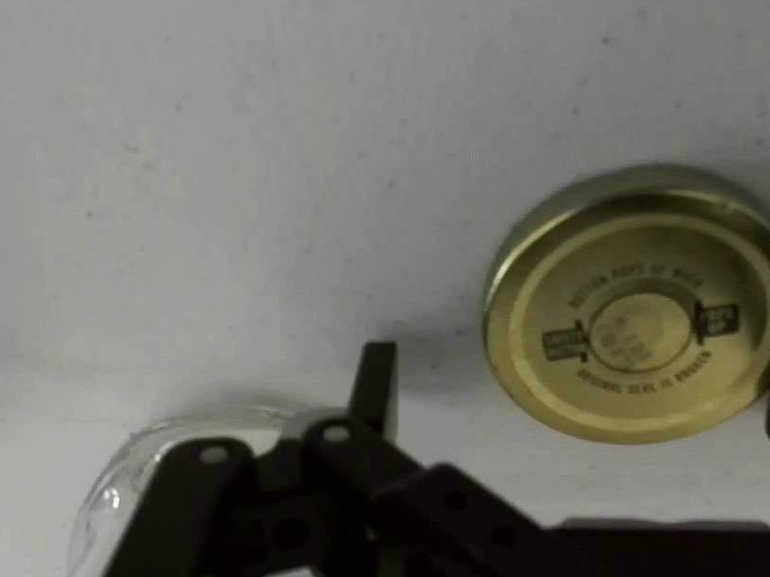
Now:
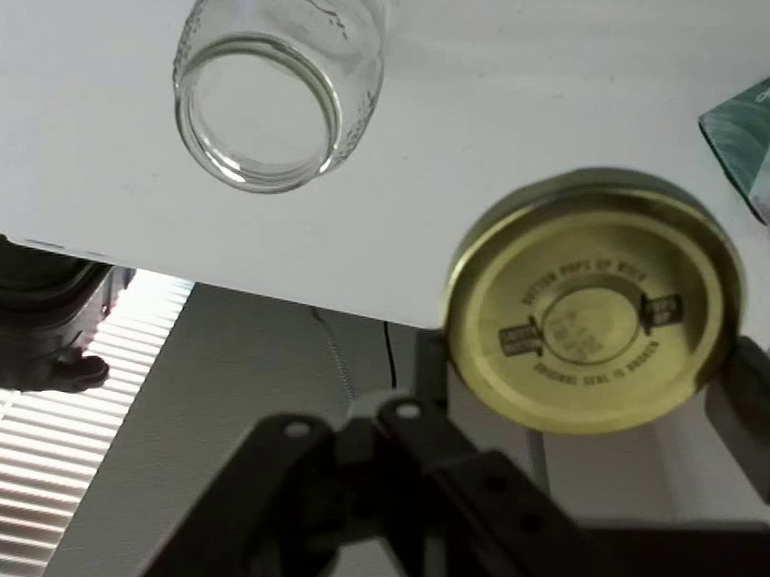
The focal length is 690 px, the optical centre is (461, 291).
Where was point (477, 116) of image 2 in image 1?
out of view
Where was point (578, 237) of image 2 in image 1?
moved
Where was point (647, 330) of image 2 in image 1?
moved
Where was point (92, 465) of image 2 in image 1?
out of view
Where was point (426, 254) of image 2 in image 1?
out of view
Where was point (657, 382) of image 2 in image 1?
moved
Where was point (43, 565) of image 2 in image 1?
out of view
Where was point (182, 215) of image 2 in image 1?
out of view
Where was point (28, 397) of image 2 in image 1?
out of view
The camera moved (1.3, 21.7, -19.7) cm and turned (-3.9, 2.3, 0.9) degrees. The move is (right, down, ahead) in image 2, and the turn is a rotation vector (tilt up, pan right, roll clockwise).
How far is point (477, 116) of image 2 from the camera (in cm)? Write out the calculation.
Same point in image 1: out of view, so can't triangulate
Depth by eye ≈ 43.8 cm
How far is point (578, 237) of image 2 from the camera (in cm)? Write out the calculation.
Same point in image 1: it moved, so can't triangulate
Depth by eye ≈ 14.4 cm
